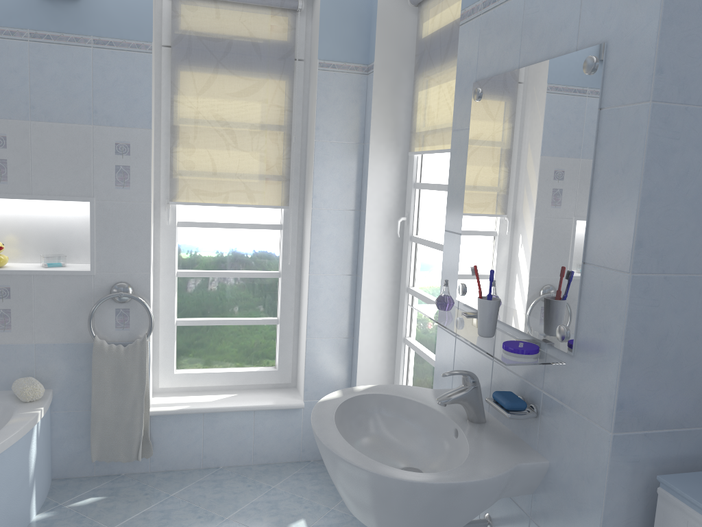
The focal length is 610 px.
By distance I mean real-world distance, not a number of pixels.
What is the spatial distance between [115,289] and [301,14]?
1.63 metres

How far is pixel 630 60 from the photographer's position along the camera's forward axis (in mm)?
1214

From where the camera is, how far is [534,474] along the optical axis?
4.81 ft

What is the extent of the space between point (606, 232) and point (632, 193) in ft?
0.35

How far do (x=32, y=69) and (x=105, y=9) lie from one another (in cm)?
41

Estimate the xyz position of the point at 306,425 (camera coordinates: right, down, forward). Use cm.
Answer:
(-24, 85, 319)

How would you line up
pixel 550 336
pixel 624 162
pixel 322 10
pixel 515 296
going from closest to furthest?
pixel 624 162
pixel 550 336
pixel 515 296
pixel 322 10

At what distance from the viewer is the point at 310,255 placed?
3.06 m

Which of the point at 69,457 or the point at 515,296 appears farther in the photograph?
the point at 69,457

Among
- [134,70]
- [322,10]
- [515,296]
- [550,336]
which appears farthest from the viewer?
[322,10]

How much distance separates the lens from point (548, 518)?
146 centimetres

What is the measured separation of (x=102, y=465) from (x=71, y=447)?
0.56ft

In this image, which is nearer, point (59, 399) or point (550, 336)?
point (550, 336)

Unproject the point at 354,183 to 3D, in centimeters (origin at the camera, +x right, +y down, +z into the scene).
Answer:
(2, -40, 306)

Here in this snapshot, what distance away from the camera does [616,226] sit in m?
1.24

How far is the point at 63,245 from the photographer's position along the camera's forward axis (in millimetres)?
2935

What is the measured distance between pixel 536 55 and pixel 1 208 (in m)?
2.49

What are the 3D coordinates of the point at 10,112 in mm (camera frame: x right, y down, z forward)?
(-1471, -650, 2627)

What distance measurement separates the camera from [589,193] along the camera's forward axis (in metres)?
1.33

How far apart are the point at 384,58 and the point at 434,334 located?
4.36 ft

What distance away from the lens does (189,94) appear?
2.96 metres

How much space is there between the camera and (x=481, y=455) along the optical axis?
1.48 meters

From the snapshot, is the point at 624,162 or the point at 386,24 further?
the point at 386,24
